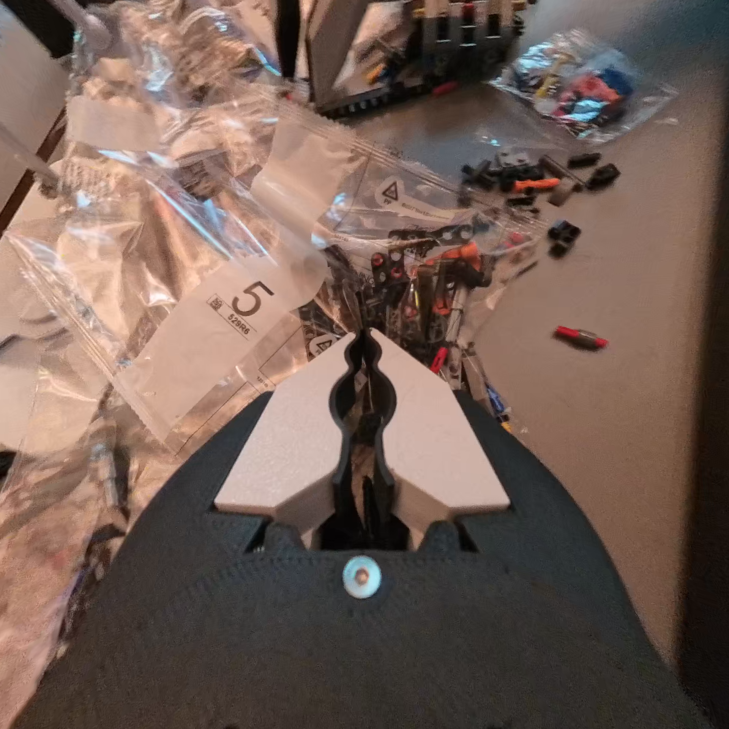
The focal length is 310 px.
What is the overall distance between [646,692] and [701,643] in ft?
0.465

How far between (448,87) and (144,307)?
252 mm

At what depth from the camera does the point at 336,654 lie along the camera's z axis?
0.041 metres

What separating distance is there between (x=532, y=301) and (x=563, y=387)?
5.0 cm

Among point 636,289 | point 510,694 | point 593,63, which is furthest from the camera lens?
point 593,63

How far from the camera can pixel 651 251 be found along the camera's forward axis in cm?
16.8

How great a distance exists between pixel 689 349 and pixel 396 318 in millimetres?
148

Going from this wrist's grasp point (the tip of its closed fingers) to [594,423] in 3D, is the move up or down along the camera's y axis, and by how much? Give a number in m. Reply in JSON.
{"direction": "down", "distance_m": 0.045}

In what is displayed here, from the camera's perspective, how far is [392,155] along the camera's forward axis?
141 millimetres

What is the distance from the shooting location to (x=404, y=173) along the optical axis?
0.468 feet

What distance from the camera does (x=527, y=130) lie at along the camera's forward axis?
0.651ft

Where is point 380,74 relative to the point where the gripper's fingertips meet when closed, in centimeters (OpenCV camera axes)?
(1.2, -20.1, 7.6)

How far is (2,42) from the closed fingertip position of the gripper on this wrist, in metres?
0.559

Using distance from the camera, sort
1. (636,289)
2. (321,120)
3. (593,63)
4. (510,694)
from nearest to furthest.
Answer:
(510,694) < (321,120) < (636,289) < (593,63)

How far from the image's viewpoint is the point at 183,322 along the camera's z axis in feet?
0.480

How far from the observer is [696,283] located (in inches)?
6.29

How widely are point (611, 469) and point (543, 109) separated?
22.1 cm

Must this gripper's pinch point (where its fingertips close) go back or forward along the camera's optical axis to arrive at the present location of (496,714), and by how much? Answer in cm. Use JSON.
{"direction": "back", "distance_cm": 11.5}

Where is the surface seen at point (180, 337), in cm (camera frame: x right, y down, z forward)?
(-8.8, -1.3, 14.6)

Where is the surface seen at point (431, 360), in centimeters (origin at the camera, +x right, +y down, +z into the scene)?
(3.2, -0.2, 14.7)

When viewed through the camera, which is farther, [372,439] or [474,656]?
[372,439]

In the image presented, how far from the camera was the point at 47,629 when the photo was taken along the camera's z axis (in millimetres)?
149

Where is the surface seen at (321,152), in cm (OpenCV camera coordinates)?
(-2.0, -9.9, 14.3)

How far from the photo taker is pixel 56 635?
148mm

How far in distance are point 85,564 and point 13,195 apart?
32.7 centimetres

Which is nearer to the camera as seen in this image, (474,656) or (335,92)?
(474,656)

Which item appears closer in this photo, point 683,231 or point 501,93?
point 683,231
